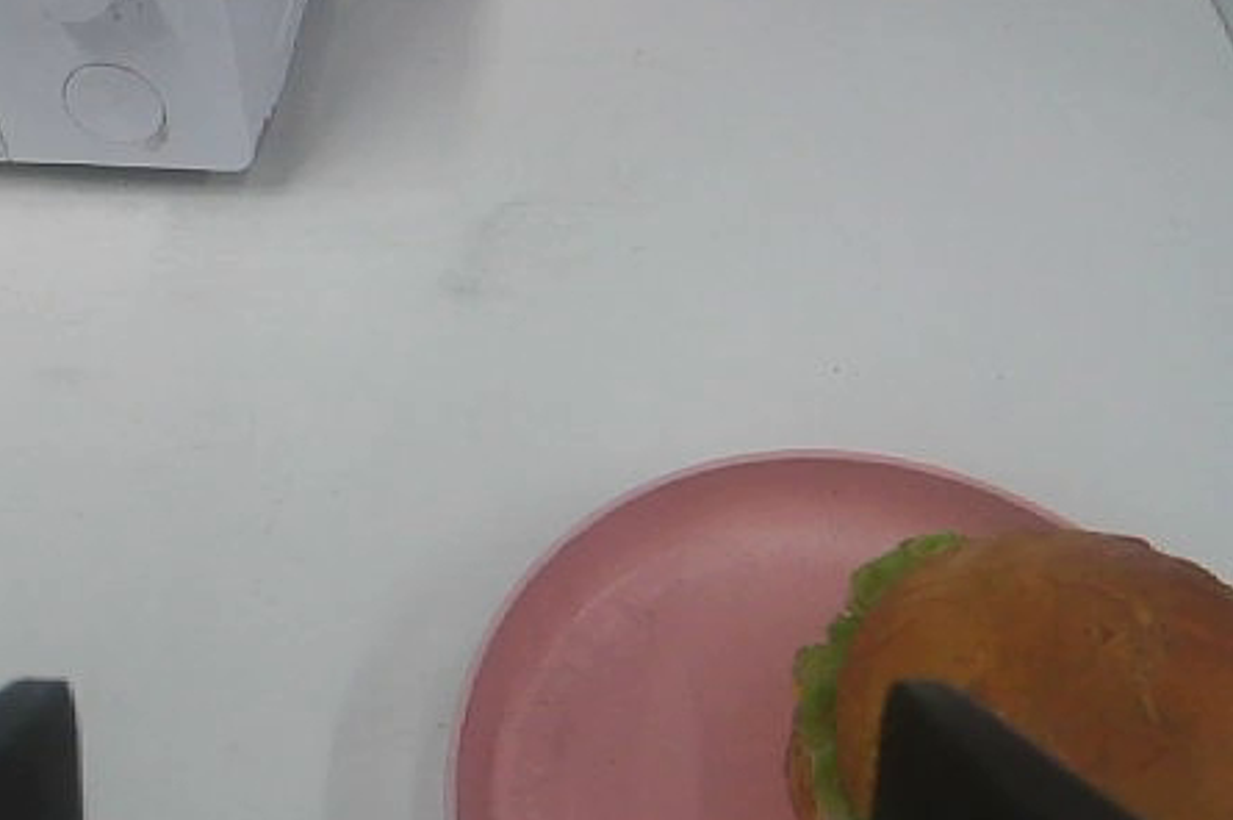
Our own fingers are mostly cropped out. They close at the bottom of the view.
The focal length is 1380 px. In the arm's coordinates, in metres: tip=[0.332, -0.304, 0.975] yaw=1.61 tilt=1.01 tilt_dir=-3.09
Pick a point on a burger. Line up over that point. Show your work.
Burger: pixel (1118, 677)
Going straight down, the gripper lands: below the image
Gap right in the image ~ 0.129 m
Gap up in the image ~ 0.077 m
Image right, in the arm's axes = (cos(yaw), sin(yaw)) = (cos(1.61), sin(1.61)) = (-0.039, 0.999)
Image up, in the arm's axes = (-sin(yaw), cos(yaw)) = (-0.999, -0.039)
Move = gap right * image right + gap up * image up = 0.129 * (-0.039, 0.999) + 0.077 * (-0.999, -0.039) = (-0.082, 0.126) m
Target = tip + move = (0.332, -0.304) + (-0.082, 0.126) = (0.250, -0.178) m
Length of the move = sqrt((-0.082)**2 + 0.126**2) = 0.150 m
Lined up before moving (within 0.02 m)? 0.150 >= 0.02, so no
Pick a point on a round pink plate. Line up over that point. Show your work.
Round pink plate: pixel (649, 760)
Going straight down, the gripper lands: below the image
Gap right in the image ~ 0.048 m
Gap up in the image ~ 0.101 m
Image right, in the arm's axes = (cos(yaw), sin(yaw)) = (cos(1.61), sin(1.61)) = (-0.039, 0.999)
Image up, in the arm's axes = (-sin(yaw), cos(yaw)) = (-0.999, -0.039)
Move = gap right * image right + gap up * image up = 0.048 * (-0.039, 0.999) + 0.101 * (-0.999, -0.039) = (-0.103, 0.044) m
Target = tip + move = (0.332, -0.304) + (-0.103, 0.044) = (0.229, -0.260) m
Length of the move = sqrt((-0.103)**2 + 0.044**2) = 0.112 m
Lined up before moving (within 0.02 m)? 0.112 >= 0.02, so no
